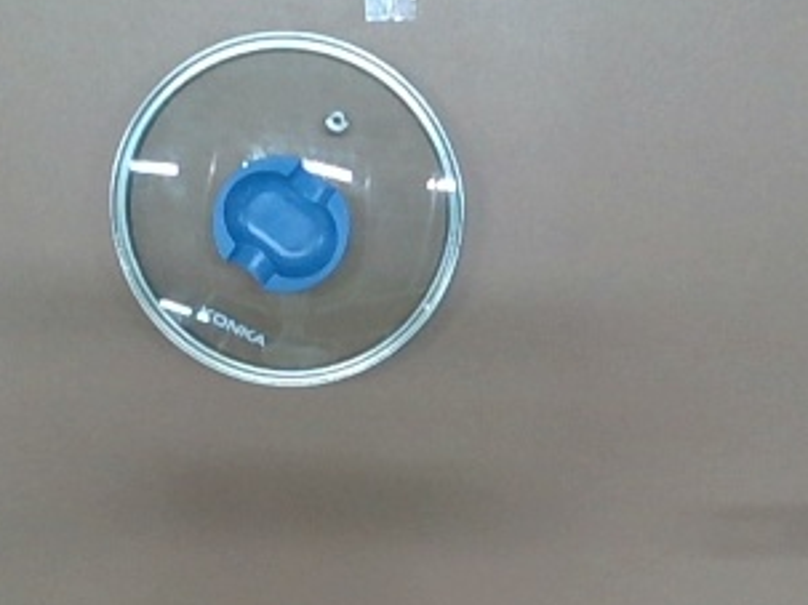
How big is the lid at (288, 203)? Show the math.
Actual size ~ 17.0 cm
Edge pixels: (288, 33), (288, 385)
Size in pixels = 385 - 33 = 352 px
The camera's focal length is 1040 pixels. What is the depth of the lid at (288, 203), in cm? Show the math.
Distance from the camera = focal length * actual size / size in pixels = 1040 * 17.0 / 352 = 50.2 cm
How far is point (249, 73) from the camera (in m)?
0.489
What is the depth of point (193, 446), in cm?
53.8
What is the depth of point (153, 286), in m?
0.514
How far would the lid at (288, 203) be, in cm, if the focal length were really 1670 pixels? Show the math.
Distance from the camera = focal length * actual size / size in pixels = 1670 * 17.0 / 352 = 80.7 cm
